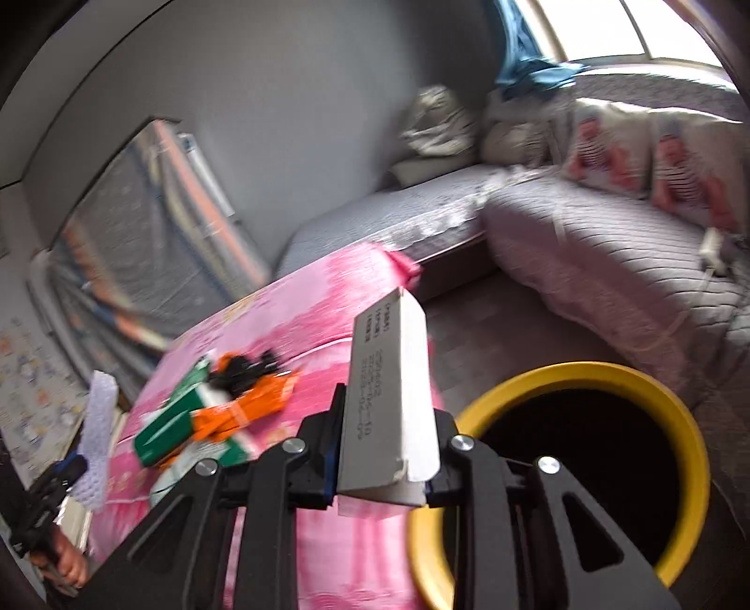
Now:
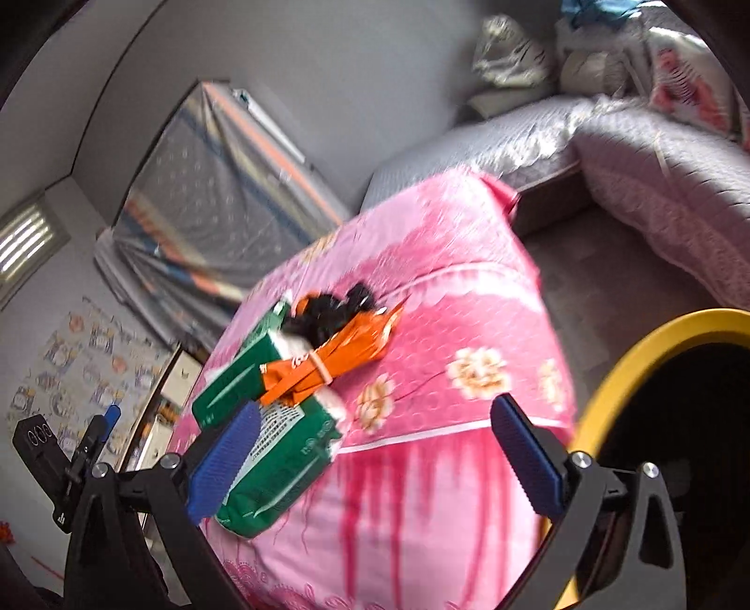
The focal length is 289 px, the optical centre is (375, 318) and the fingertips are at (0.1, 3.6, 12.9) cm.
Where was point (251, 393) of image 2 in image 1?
[183, 433]
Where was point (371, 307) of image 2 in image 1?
[278, 369]
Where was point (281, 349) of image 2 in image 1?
[208, 399]
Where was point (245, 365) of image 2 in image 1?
[178, 410]
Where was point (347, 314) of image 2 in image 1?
[259, 373]
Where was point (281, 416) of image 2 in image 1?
[207, 450]
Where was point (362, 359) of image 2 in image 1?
[269, 409]
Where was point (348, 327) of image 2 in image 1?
[260, 384]
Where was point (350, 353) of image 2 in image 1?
[260, 405]
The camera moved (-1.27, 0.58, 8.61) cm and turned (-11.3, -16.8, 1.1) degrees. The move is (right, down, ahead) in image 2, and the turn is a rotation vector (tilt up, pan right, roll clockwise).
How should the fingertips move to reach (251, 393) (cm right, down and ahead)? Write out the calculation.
Same point in image 1: (183, 433)
Lens distortion: too large to triangulate
Depth by eye ≈ 28.0 cm
Right of the camera ≈ -13.1 cm
Down from the camera ≈ 8.0 cm
From the fingertips = (right, down, depth) - fingertips = (-13.1, 8.0, 28.0) - (0.1, 3.6, 12.9) = (-13.2, 4.4, 15.1) cm
If I closed now, would that point be between the fingertips? no
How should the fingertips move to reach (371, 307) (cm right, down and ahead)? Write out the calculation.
Same point in image 1: (278, 369)
Lens distortion: small
Without the rotation = (278, 369) rotated by (11.3, 16.8, -1.1) degrees = (368, 311)
Parallax in y = 311 - 307 = 4 px, too small to triangulate
Depth by eye ≈ 31.7 cm
Right of the camera = (x - centre x) * depth / focal length = (371 - 375) * 31.7 / 289 = -0.4 cm
Down from the camera = (y - centre y) * depth / focal length = (307 - 318) * 31.7 / 289 = -1.2 cm
From the fingertips = (right, down, depth) - fingertips = (-0.4, -1.2, 31.7) - (0.1, 3.6, 12.9) = (-0.5, -4.8, 18.8) cm
If I closed now, would that point be between the fingertips? no
